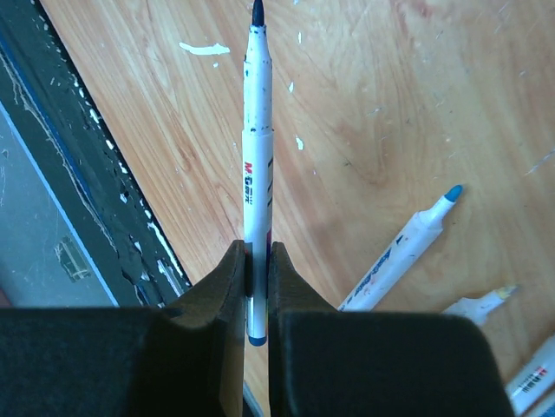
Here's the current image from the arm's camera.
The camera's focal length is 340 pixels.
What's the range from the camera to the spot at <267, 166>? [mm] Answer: ~103mm
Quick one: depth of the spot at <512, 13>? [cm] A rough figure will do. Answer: ~11cm
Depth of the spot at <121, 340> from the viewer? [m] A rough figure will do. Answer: ~0.03m
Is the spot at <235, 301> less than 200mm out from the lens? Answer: Yes
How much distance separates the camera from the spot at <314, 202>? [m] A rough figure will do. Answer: ~0.17m
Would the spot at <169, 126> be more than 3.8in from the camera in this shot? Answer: Yes
